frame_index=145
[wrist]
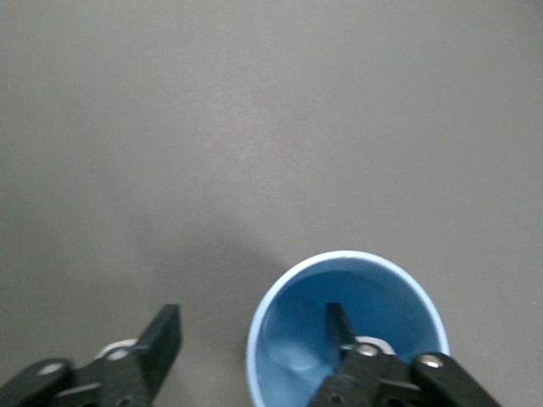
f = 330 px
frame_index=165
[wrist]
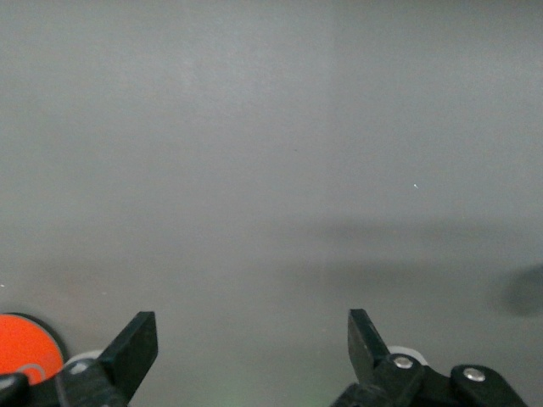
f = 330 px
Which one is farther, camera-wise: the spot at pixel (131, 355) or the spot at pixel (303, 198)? the spot at pixel (303, 198)
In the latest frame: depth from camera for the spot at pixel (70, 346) 599 millimeters
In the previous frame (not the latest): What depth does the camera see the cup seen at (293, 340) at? 220 millimeters
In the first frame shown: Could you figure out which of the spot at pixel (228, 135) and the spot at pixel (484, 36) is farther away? the spot at pixel (484, 36)
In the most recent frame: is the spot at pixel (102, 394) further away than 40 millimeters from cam yes
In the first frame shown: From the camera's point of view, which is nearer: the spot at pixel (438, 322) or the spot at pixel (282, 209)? the spot at pixel (438, 322)
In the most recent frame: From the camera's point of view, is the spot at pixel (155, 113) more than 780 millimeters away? no
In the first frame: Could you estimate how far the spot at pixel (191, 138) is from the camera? 251 millimeters
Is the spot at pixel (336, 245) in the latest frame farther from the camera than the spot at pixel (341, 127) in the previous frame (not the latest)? yes
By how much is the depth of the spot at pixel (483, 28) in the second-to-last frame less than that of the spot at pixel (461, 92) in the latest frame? 148 millimeters
